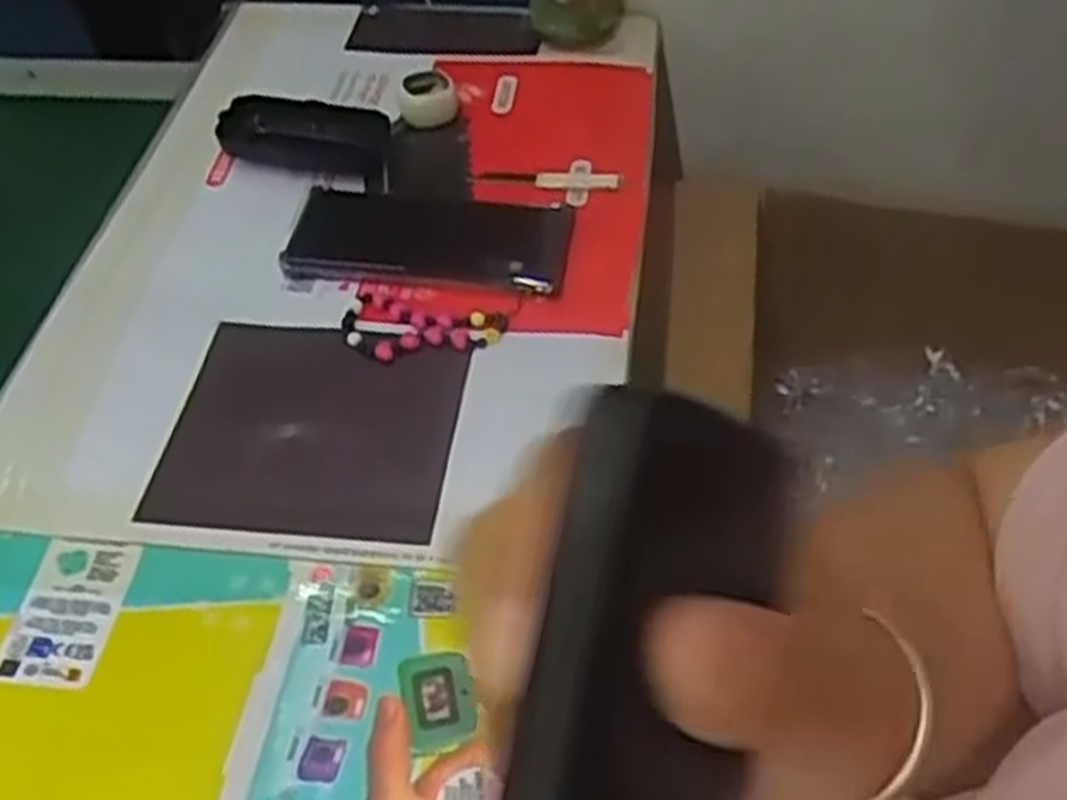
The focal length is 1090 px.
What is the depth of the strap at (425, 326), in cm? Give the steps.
Endpoints: (345, 313), (497, 341)
Actual span ≈ 8.6 cm
Span in pixels = √((497 − 345)² + (341 − 313)²) = 155 px
Depth = focal length × actual span ÷ span in pixels = 1090 × 8.6 ÷ 155 = 60.5 cm
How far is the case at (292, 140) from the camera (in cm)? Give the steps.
Endpoints: (216, 125), (388, 143)
Actual span ≈ 11.4 cm
Span in pixels = √((388 − 216)² + (143 − 125)²) = 173 px
Depth = focal length × actual span ÷ span in pixels = 1090 × 11.4 ÷ 173 = 71.8 cm
